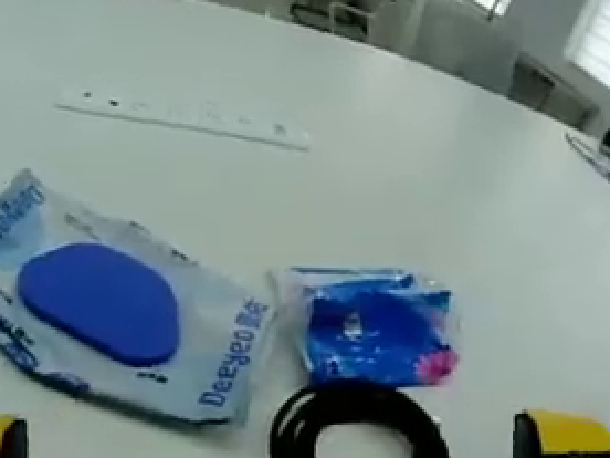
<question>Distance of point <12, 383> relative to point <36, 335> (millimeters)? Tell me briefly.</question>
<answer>Looks like 34 millimetres.</answer>
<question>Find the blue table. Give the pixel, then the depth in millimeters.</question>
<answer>I can't see the blue table here.</answer>
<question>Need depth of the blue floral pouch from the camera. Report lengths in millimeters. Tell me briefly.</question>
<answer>Close to 340 millimetres.</answer>
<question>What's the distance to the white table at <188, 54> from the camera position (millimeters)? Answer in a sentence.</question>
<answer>It's 649 millimetres away.</answer>
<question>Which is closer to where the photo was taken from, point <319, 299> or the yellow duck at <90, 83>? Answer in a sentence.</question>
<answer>I don't see a yellow duck.</answer>
